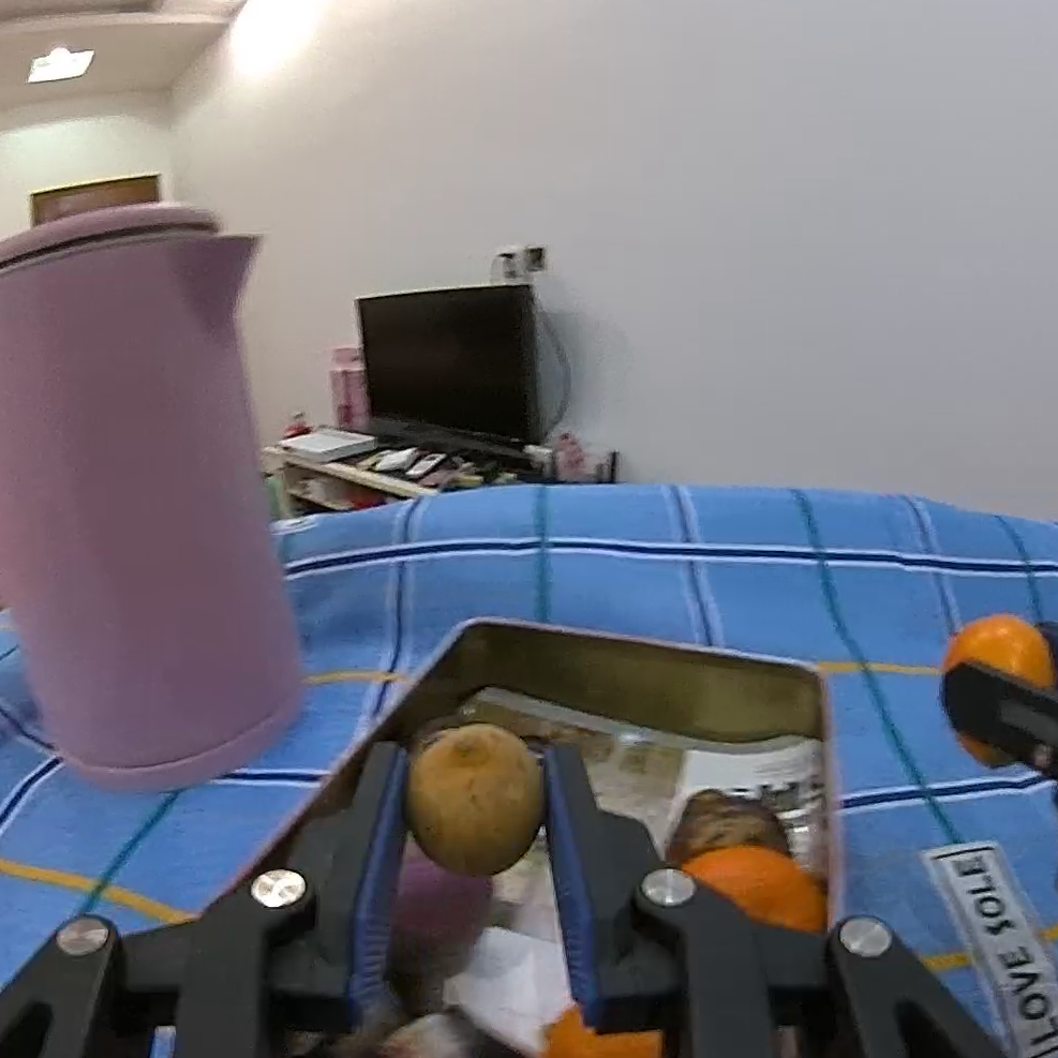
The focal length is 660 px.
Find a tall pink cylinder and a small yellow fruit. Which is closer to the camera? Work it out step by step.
Tall pink cylinder: at (97, 448), depth ~ 19.8 cm
Small yellow fruit: at (472, 806), depth ~ 10.4 cm
Comparison: 10.4 < 19.8
Answer: small yellow fruit
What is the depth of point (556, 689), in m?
0.276
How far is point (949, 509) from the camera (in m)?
0.331
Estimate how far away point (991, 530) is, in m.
0.318
